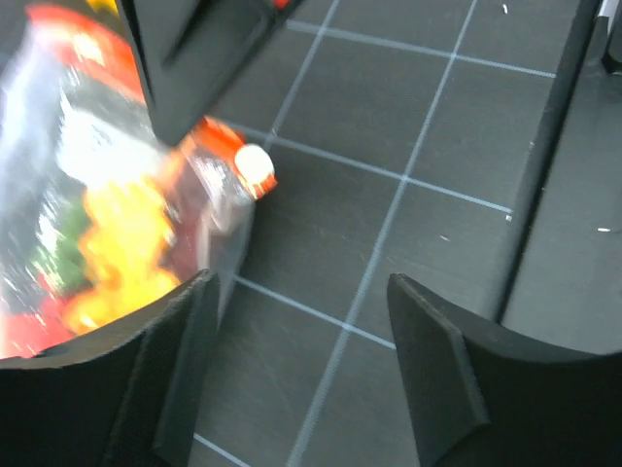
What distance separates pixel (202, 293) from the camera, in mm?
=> 127 millimeters
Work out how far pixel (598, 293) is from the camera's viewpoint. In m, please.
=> 0.218 meters
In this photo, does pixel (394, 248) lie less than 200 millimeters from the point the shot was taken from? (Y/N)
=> N
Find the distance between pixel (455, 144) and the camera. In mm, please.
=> 263 millimeters
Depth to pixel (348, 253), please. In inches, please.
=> 10.2 inches
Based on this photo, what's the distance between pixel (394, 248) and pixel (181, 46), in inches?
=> 6.7 inches
